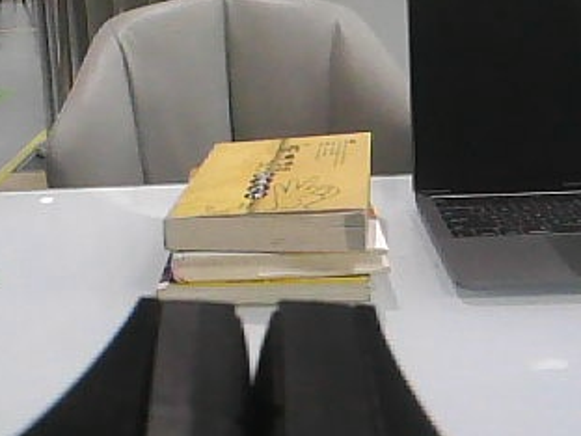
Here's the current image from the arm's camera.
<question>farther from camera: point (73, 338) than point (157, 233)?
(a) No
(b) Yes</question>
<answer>a</answer>
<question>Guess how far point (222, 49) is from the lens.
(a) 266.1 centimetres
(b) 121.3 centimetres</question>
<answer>b</answer>
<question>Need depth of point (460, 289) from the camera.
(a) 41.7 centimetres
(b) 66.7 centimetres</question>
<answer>b</answer>
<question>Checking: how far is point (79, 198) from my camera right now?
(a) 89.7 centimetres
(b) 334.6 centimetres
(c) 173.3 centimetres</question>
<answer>a</answer>
